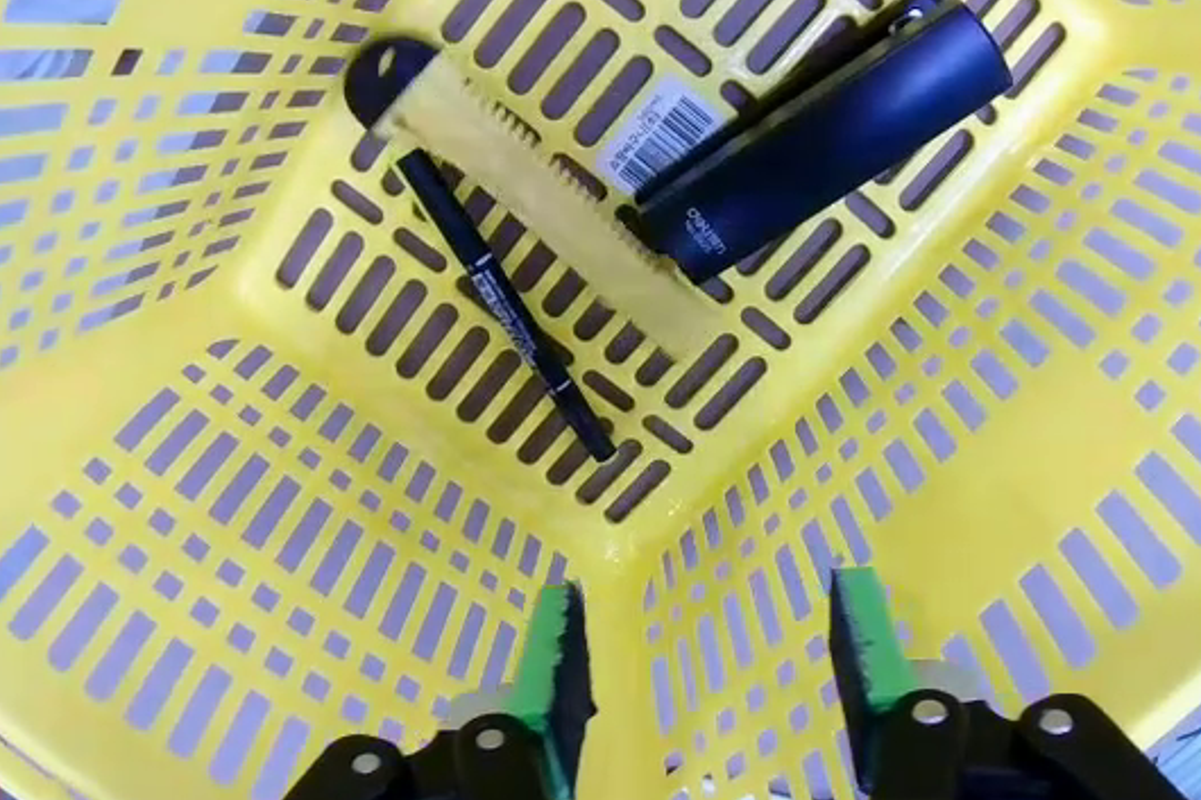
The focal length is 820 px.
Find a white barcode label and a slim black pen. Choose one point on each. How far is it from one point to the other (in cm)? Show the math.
White barcode label: pixel (674, 118), depth ≈ 25.4 cm
Slim black pen: pixel (436, 196), depth ≈ 25.5 cm
Gap across the image ≈ 8.0 cm
Depth gap = 25.5 - 25.4 = 0.1 cm
Total distance = sqrt(gap across the image^2 + depth gap^2) = sqrt(8.0^2 + 0.1^2) = 8.0 cm
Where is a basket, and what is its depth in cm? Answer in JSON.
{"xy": [254, 490], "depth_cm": 22.7}
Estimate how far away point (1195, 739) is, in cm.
61.0
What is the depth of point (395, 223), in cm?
26.7
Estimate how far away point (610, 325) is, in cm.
28.3
